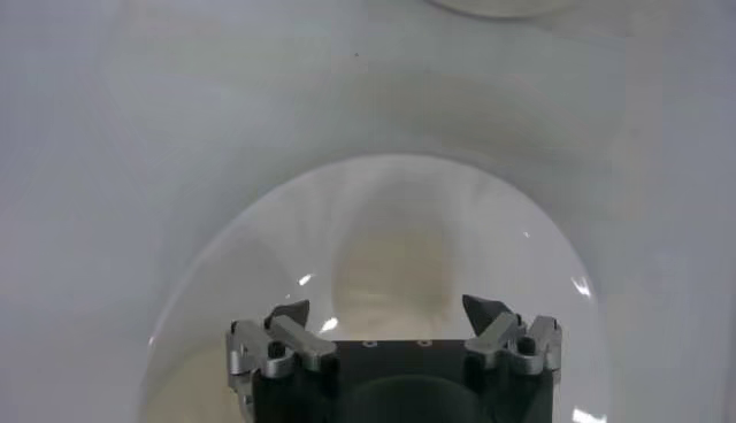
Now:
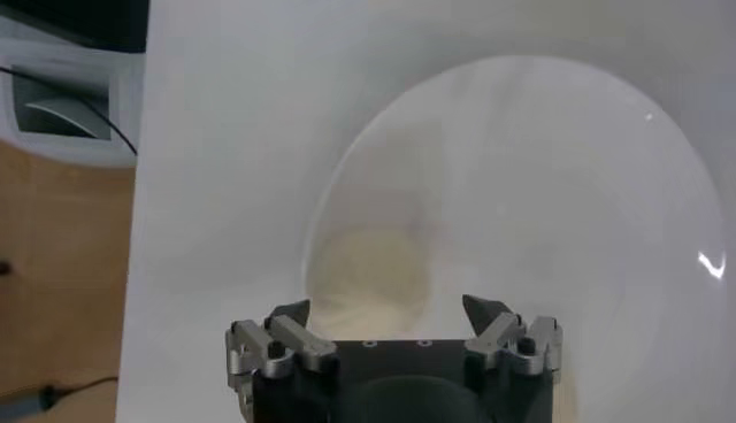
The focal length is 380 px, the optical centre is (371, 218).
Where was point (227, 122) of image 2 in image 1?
[53, 221]
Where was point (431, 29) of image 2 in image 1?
[305, 119]
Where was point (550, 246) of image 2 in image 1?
hidden
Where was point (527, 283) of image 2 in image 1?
hidden
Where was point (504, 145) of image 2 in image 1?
[384, 245]
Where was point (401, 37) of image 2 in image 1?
[271, 127]
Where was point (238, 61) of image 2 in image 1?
[71, 150]
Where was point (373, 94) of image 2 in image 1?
[237, 189]
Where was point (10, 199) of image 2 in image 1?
out of view
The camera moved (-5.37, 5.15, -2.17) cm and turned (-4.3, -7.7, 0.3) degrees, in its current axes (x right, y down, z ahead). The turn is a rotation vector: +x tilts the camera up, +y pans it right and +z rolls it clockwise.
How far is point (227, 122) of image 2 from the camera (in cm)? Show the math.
In image 1: (53, 221)
Lens distortion: small
With the camera's turn undone = (53, 221) rotated by (4.3, 7.7, -0.3) degrees = (131, 195)
Parallax in x = 131 - 227 = -96 px
Pixels from centre = 131 - 371 = -240 px
Depth = (focal length * move right - pixels from centre * move ahead) / parallax = (380 * (-5.37) - (-240) * (-2.17)) / (-96) = (-2040.6 - 520.8) / (-96) = -2561.4 / (-96) = 26.7 cm
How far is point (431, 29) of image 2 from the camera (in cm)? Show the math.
In image 1: (305, 119)
Lens distortion: small
With the camera's turn undone = (305, 119) rotated by (4.3, 7.7, -0.3) degrees = (355, 90)
Parallax in x = 355 - 431 = -76 px
Pixels from centre = 355 - 371 = -16 px
Depth = (focal length * move right - pixels from centre * move ahead) / parallax = (380 * (-5.37) - (-16) * (-2.17)) / (-76) = (-2040.6 - 34.72) / (-76) = -2075.32 / (-76) = 27.3 cm
